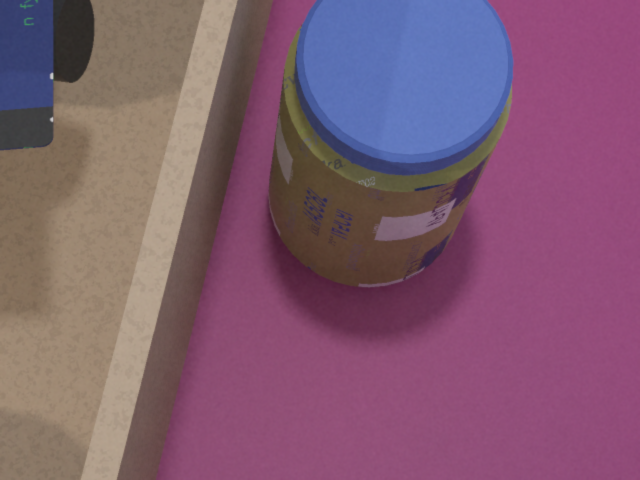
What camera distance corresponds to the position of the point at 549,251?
64.3 cm

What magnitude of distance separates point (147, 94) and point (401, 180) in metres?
0.156

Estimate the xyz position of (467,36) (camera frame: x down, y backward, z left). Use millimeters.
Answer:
(-62, -521, -45)

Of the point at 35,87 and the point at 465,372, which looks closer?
the point at 35,87

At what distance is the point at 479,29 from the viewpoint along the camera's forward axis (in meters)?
0.522

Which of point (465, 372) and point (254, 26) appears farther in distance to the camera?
point (465, 372)

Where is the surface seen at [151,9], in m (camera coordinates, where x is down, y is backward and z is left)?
(-0.088, -0.657, 0.064)

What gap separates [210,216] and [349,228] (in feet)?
0.158

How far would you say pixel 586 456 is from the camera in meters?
0.620

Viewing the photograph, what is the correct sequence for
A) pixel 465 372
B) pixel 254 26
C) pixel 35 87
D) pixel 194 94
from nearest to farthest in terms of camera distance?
pixel 194 94
pixel 35 87
pixel 254 26
pixel 465 372

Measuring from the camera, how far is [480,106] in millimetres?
515

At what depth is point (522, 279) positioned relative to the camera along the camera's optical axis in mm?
639

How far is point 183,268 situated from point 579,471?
0.190 metres

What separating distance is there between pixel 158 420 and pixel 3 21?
134 mm

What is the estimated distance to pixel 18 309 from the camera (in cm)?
61.8

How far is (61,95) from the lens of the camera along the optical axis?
64.4cm

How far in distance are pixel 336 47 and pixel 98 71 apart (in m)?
0.158

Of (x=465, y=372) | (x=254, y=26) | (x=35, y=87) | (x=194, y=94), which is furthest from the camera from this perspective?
(x=465, y=372)

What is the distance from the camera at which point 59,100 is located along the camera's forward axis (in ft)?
2.110

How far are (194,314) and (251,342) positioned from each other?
2.4cm

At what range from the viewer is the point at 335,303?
24.82 inches

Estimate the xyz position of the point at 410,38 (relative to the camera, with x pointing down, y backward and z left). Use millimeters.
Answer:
(-61, -520, -27)

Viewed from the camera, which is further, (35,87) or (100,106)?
(100,106)
